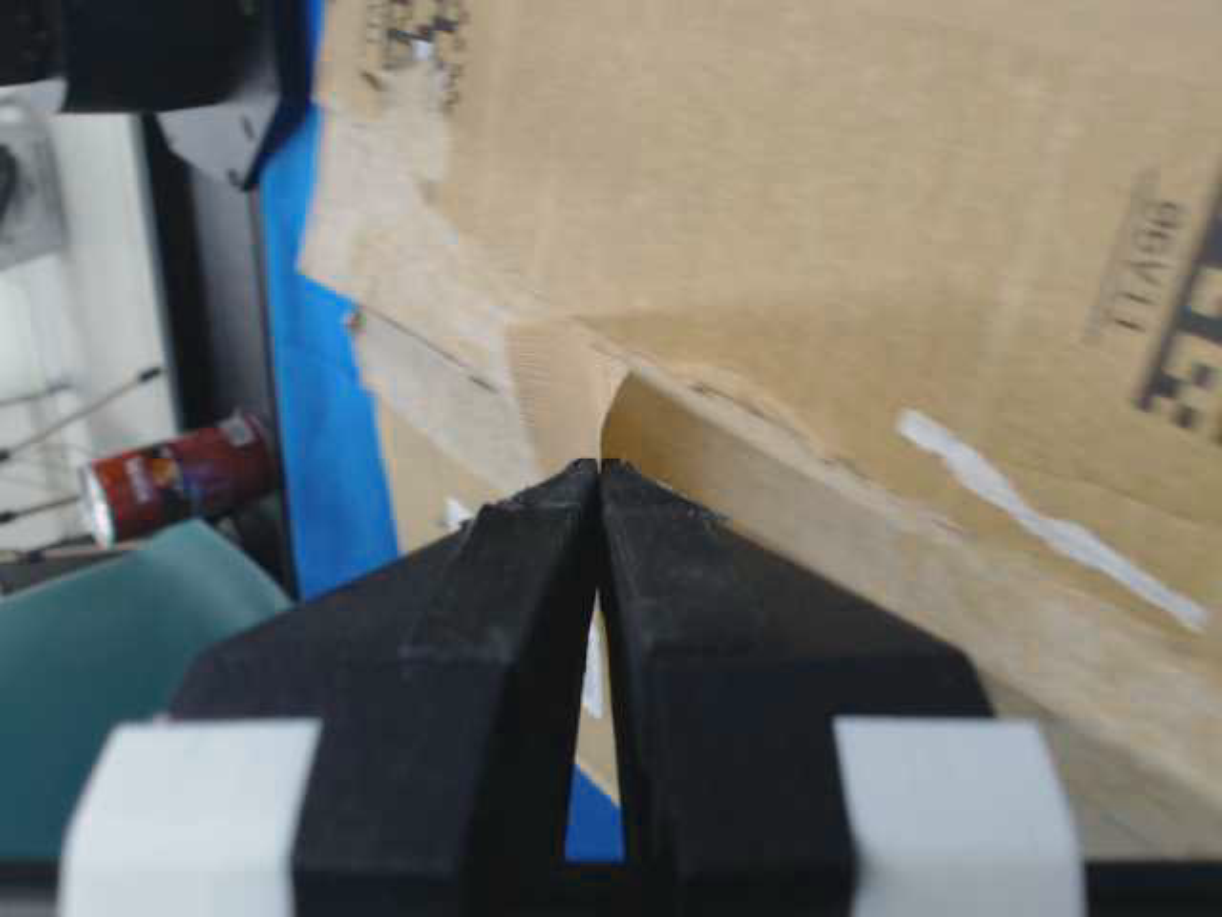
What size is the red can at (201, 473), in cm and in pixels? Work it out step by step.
True size: about 11.7 cm
Edges: (85, 513), (269, 450)
Apparent size = sqrt((269 - 85)^2 + (513 - 450)^2) = 194 px
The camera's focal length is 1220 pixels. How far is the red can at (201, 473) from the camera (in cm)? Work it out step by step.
Depth = focal length * true size / apparent size = 1220 * 11.7 / 194 = 73.6 cm
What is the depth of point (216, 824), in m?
0.061
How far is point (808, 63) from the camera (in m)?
0.157
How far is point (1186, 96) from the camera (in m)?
0.118
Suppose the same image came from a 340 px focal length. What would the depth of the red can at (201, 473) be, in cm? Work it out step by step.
Depth = focal length * true size / apparent size = 340 * 11.7 / 194 = 20.5 cm
